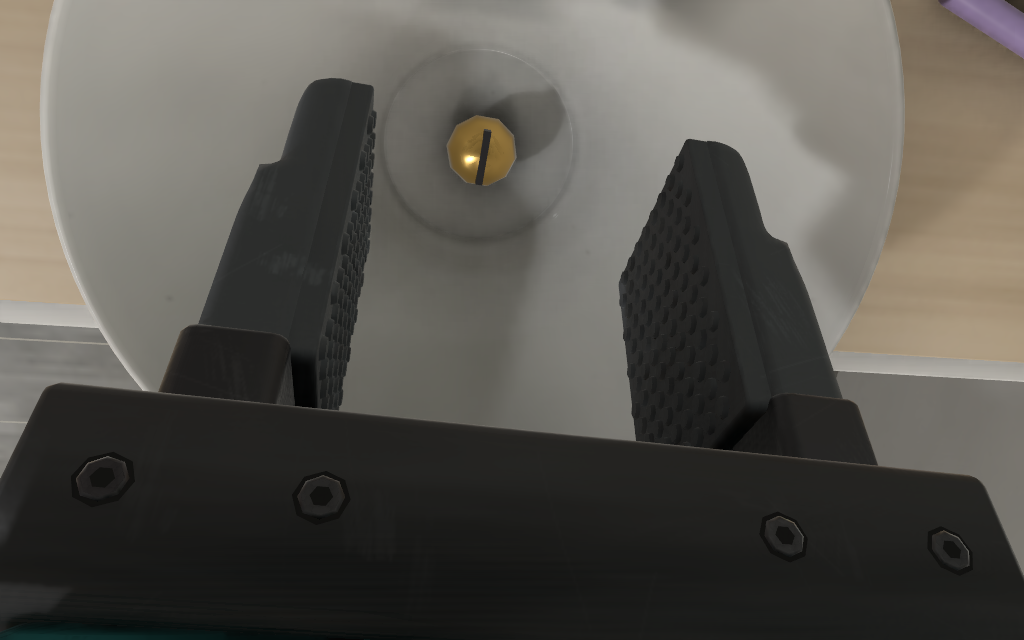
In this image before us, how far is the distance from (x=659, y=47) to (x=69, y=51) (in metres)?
0.139

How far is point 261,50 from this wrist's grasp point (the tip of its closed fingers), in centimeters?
9.1

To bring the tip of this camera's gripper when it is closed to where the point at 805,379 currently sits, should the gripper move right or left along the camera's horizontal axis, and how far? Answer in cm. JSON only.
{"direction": "right", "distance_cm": 3.6}

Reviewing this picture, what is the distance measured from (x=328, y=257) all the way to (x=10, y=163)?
7.92 inches

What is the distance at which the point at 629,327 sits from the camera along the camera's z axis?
13.5cm

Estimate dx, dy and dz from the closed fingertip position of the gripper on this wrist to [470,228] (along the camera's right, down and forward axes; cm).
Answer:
(-1.4, -0.9, 11.2)

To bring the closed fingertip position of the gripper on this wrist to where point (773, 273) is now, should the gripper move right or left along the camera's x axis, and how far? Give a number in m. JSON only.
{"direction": "right", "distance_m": 0.037}

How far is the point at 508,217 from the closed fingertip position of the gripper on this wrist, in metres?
0.112

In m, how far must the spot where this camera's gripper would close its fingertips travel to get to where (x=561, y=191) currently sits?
0.112

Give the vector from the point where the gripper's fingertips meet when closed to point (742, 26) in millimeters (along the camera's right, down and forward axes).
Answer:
(56, -49, 44)

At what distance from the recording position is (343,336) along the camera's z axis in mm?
103

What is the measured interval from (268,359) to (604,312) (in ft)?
0.521

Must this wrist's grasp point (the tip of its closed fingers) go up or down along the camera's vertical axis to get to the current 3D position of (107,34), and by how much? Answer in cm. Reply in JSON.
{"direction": "up", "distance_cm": 3.6}

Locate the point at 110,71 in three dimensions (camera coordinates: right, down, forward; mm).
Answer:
(-84, -52, 150)

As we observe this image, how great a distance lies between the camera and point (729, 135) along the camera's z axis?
193 mm

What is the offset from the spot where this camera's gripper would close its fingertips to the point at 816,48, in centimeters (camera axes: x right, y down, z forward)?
(7.0, -4.0, 3.4)

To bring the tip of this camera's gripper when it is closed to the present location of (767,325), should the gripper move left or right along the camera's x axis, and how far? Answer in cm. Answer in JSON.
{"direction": "right", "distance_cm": 3.3}

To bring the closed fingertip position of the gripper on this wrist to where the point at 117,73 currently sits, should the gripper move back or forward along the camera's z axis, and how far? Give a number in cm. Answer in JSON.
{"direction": "forward", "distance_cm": 2.2}

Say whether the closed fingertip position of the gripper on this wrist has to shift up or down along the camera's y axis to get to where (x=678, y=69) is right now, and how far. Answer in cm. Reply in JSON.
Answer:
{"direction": "up", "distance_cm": 4.6}

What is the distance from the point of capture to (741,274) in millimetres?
100
